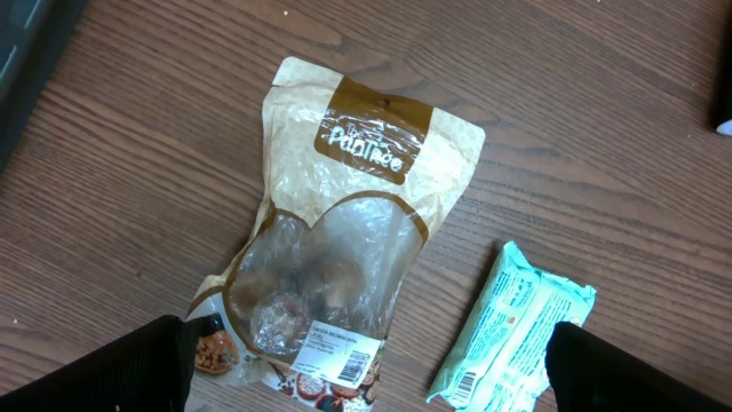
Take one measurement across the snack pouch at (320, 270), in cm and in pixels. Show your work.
Actual size ≈ 21.0 cm
Opposite edges: (277, 389), (384, 94)
Size in pixels = √((384 − 277)² + (389 − 94)²) = 314 px
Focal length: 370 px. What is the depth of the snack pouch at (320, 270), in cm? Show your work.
Depth = focal length × actual size ÷ size in pixels = 370 × 21.0 ÷ 314 = 24.7 cm
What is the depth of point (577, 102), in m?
0.285
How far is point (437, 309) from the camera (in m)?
0.279
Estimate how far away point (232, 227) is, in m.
0.266
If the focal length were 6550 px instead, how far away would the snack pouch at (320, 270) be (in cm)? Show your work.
Depth = focal length × actual size ÷ size in pixels = 6550 × 21.0 ÷ 314 = 438.1 cm
